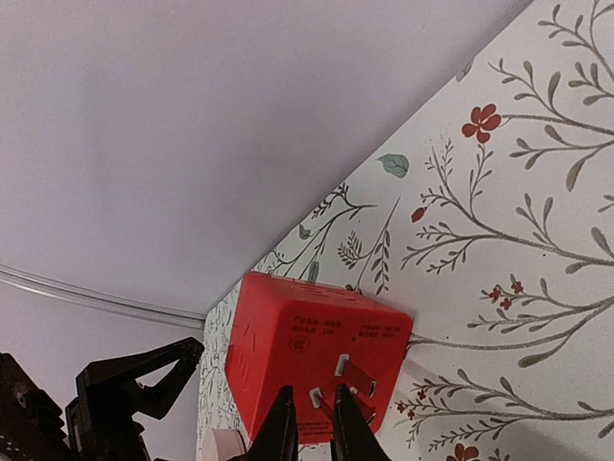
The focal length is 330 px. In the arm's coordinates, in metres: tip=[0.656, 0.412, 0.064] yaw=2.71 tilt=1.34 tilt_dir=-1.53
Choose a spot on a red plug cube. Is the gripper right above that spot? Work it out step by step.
Red plug cube: at (308, 336)
Spot straight below the gripper: (422, 394)
Gap right in the picture: about -0.003 m
Gap up in the picture: about 0.021 m
Picture right, in the arm's axes = (cos(yaw), sin(yaw)) = (cos(2.71), sin(2.71)) = (-0.908, 0.418)
Picture up, in the arm's axes = (-sin(yaw), cos(yaw)) = (-0.418, -0.908)
Move = gap right * picture right + gap up * picture up = -0.003 * (-0.908, 0.418) + 0.021 * (-0.418, -0.908) = (-0.006, -0.020) m
New position = tip + move = (0.656, 0.412) + (-0.006, -0.020) = (0.650, 0.392) m
Length of the move = sqrt((-0.006)^2 + (-0.020)^2) = 0.021 m
Lined up (within 0.02 m)? 0.021 >= 0.02, so no
